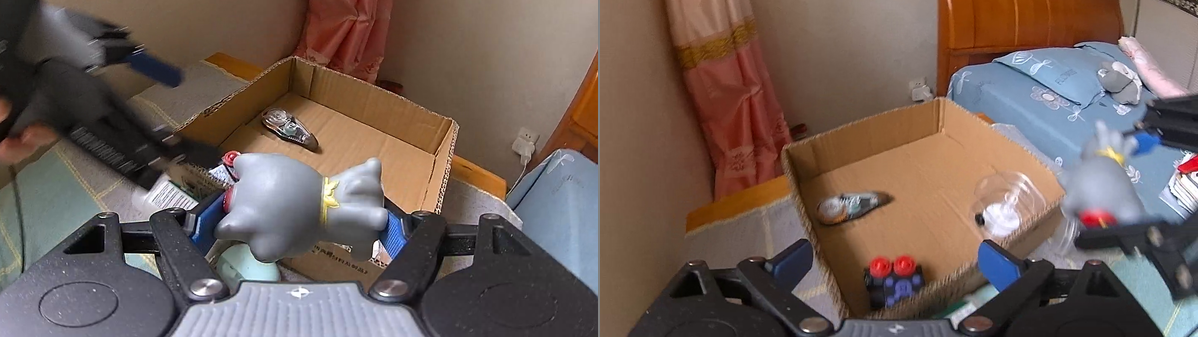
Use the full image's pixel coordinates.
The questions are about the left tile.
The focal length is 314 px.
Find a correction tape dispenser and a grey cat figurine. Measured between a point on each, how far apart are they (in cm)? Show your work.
Correction tape dispenser: at (290, 129), depth ≈ 39.4 cm
Grey cat figurine: at (298, 206), depth ≈ 11.3 cm
Gap across the image ≈ 2.6 cm
Depth gap = 39.4 - 11.3 = 28.1 cm
Distance = √(gap across the image² + depth gap²) = √(2.6² + 28.1²) = 28.2 cm
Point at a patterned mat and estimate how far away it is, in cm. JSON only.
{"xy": [37, 193], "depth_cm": 27.7}
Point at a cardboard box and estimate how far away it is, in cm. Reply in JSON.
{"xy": [445, 155], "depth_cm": 33.8}
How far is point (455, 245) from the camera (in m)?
0.082
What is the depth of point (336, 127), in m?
0.431
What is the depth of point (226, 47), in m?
0.698
